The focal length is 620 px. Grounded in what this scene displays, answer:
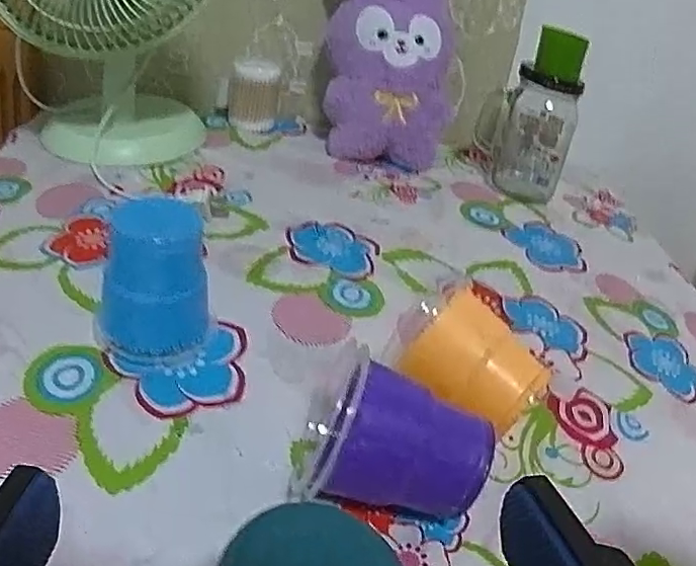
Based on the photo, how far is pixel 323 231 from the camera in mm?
517

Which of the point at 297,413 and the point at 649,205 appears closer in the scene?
the point at 297,413

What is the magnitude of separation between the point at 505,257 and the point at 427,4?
296mm

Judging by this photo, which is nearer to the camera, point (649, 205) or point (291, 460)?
point (291, 460)

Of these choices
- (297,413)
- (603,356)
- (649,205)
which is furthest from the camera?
(649,205)

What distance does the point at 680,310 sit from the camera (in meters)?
0.534

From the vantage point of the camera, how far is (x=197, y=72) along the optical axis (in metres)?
0.684

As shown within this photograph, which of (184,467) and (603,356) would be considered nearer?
(184,467)

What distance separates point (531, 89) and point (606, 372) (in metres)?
0.318

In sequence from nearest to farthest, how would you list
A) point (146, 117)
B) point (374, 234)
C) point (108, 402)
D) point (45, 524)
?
1. point (45, 524)
2. point (108, 402)
3. point (374, 234)
4. point (146, 117)

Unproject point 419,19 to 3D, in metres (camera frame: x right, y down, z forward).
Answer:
(0.081, -0.279, 0.621)

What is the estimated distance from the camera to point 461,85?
0.729 m

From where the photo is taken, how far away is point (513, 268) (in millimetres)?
527

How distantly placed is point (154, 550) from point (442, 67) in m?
0.556

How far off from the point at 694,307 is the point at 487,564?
0.403 meters

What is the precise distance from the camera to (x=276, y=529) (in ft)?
0.515

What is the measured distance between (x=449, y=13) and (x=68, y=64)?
0.445 metres

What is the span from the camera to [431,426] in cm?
27.1

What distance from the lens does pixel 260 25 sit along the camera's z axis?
66.3 cm

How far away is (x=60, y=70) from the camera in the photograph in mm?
648

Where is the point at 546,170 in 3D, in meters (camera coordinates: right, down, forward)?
(0.214, -0.120, 0.637)

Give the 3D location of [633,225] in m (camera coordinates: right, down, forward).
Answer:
(0.341, -0.069, 0.684)

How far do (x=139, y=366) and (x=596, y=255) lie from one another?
0.448 metres
